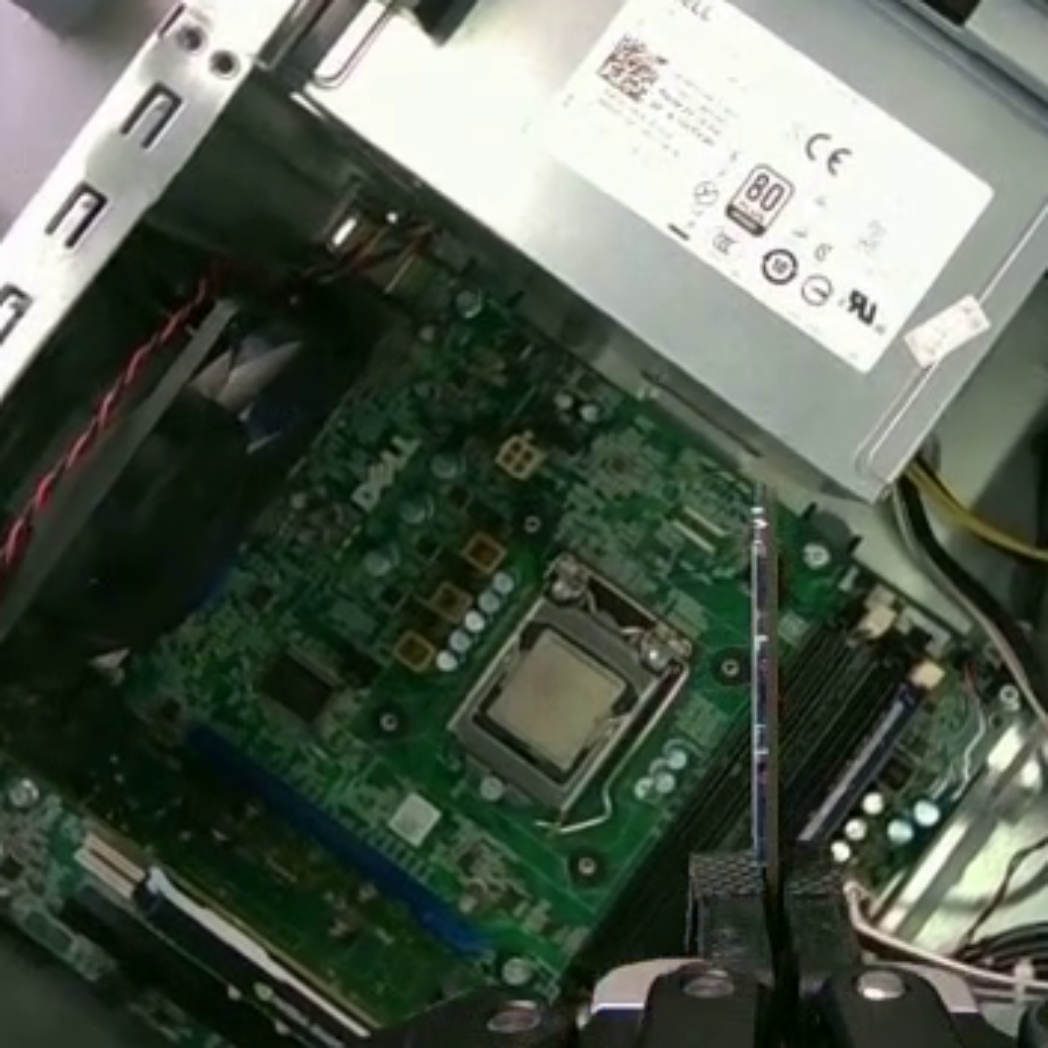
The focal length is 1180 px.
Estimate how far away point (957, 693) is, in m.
0.36
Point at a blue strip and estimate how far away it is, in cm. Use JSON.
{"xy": [443, 921], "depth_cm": 35.1}
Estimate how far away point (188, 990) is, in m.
0.35
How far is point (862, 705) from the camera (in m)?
0.35
